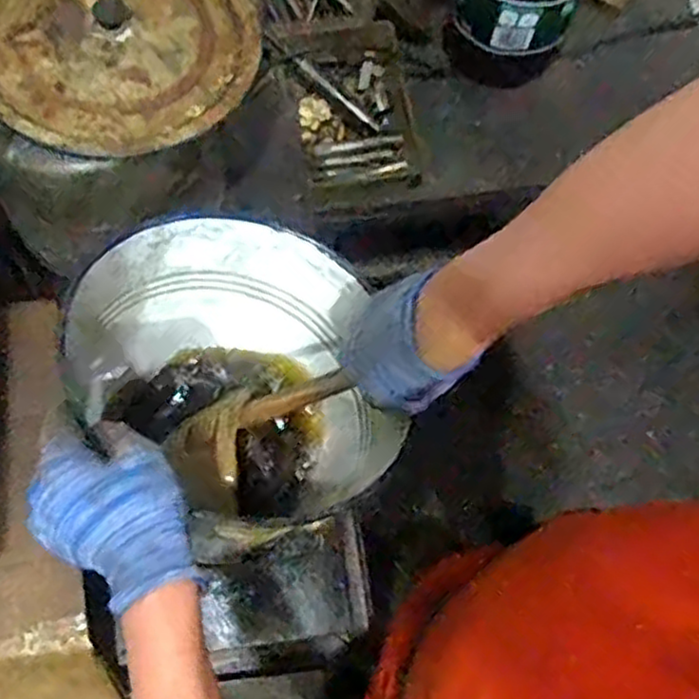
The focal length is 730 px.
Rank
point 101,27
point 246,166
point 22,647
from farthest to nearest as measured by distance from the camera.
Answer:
point 246,166
point 101,27
point 22,647

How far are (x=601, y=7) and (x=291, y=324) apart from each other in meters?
0.901

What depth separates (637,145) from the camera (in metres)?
0.315

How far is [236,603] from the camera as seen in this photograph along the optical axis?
2.219 feet

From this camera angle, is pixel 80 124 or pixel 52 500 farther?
pixel 80 124

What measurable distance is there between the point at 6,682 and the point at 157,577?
1.105ft

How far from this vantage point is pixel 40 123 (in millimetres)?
601

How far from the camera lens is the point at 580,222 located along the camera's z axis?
1.138 feet

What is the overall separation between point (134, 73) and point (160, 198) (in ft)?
0.339

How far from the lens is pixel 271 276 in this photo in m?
0.588

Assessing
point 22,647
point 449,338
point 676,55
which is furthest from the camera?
point 676,55

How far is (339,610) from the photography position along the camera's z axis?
69.6cm

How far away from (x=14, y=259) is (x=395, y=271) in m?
0.558

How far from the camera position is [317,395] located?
0.532 metres

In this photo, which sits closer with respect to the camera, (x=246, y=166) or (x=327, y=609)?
(x=327, y=609)

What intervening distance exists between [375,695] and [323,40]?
2.988 ft

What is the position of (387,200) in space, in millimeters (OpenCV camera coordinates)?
(51, -205, 1058)

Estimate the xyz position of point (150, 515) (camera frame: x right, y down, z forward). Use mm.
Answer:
(-106, 89, 377)

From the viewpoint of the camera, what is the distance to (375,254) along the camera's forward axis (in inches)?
43.06

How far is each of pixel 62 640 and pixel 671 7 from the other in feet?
4.288

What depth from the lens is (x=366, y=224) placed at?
42.32 inches

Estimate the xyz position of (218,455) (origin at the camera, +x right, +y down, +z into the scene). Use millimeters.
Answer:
(-102, 83, 557)

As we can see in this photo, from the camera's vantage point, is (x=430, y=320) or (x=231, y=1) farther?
(x=231, y=1)
